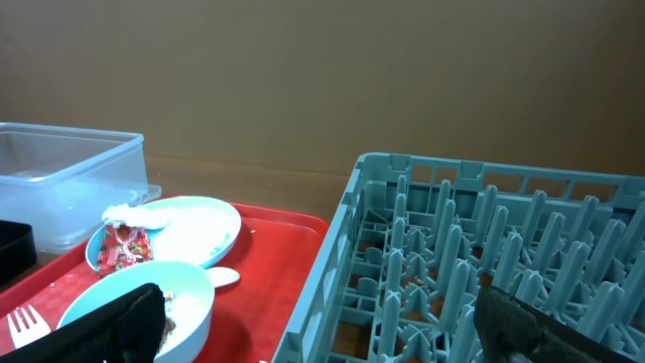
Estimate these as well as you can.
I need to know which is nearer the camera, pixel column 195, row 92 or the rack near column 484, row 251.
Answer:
The rack near column 484, row 251
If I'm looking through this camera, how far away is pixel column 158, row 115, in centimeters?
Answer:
69.1 centimeters
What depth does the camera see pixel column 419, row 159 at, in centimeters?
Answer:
45.1 centimeters
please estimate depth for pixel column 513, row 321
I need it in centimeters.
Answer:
7.7 centimeters
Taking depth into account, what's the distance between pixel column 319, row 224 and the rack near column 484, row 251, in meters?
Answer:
0.207 meters
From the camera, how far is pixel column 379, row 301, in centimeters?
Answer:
32.5 centimeters
